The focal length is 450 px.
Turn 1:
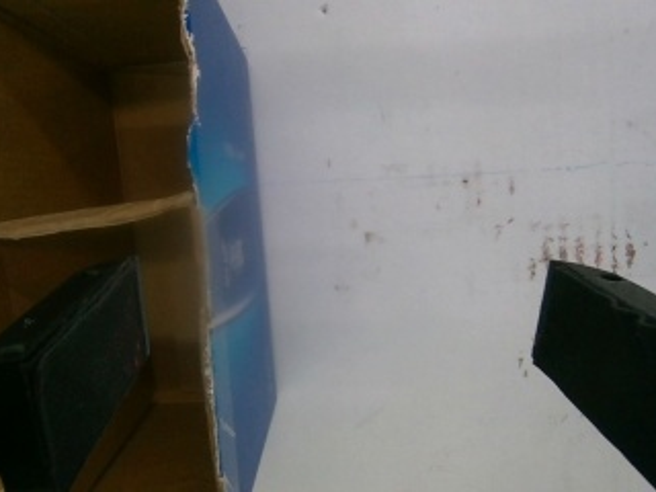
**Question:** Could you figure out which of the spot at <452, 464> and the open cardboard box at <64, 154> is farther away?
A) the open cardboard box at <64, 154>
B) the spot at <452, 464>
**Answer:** B

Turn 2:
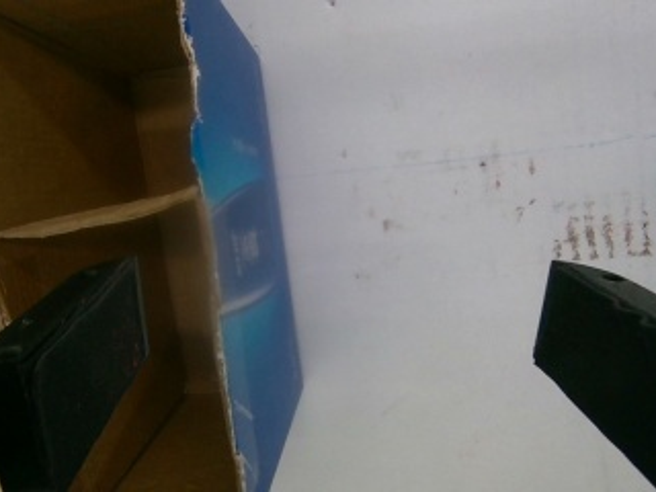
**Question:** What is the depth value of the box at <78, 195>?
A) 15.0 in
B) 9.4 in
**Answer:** B

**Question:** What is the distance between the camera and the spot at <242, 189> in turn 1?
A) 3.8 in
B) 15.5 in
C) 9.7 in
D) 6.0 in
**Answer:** C

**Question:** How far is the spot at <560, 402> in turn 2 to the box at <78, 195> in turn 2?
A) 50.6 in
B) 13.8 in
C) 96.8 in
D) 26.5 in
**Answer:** B

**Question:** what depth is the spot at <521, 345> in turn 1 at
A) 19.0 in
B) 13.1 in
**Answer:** B

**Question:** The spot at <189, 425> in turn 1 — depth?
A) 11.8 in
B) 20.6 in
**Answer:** A

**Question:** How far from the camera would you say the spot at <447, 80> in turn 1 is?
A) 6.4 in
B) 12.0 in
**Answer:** B

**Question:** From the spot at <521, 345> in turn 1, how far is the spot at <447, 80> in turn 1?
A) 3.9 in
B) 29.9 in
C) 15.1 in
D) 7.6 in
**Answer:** D

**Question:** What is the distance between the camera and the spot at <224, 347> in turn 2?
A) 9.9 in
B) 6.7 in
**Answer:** B

